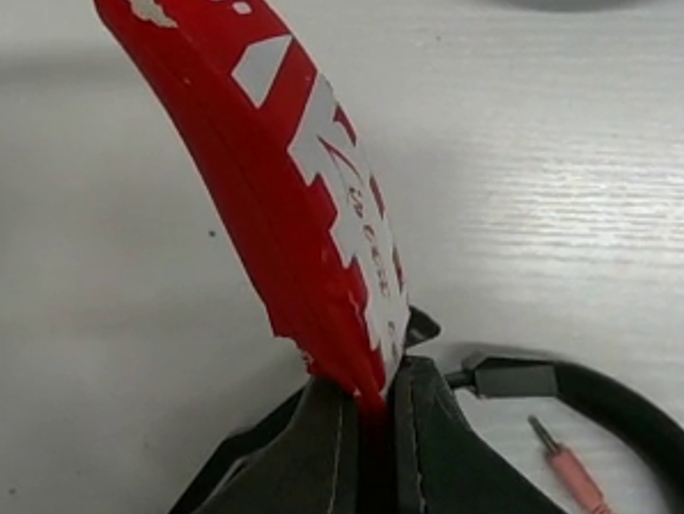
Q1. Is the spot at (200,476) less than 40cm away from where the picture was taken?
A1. yes

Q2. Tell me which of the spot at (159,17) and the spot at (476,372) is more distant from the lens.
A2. the spot at (476,372)

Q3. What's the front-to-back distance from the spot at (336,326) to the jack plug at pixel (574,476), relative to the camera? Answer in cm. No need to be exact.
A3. roughly 18cm

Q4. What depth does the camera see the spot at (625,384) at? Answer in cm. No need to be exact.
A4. roughly 27cm

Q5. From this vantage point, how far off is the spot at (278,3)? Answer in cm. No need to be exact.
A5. roughly 31cm

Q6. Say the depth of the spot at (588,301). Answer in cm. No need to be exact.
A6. roughly 30cm

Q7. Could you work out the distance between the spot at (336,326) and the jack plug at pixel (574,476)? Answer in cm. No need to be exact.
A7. roughly 20cm

